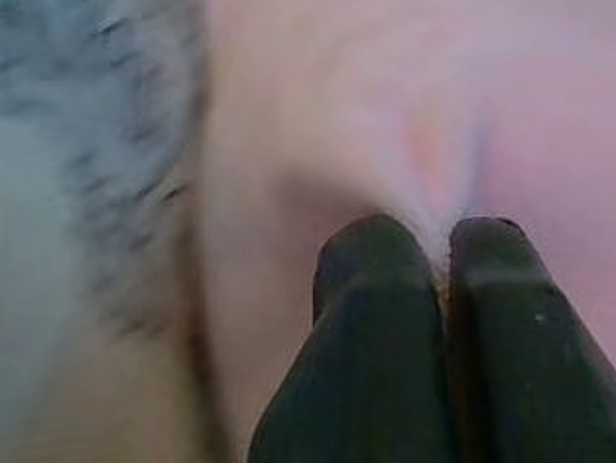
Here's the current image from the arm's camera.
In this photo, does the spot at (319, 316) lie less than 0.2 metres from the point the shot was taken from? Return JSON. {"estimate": true}
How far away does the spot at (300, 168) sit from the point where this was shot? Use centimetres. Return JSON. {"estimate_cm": 12.3}
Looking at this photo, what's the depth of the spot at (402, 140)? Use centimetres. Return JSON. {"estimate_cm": 11.2}
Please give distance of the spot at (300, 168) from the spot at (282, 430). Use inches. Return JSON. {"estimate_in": 2.4}
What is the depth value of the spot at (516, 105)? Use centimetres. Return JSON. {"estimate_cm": 12.4}
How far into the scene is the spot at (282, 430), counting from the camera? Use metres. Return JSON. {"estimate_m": 0.067}
